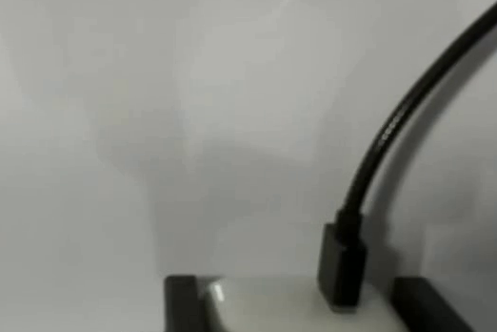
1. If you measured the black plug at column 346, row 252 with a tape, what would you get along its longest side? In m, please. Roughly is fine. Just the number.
0.02
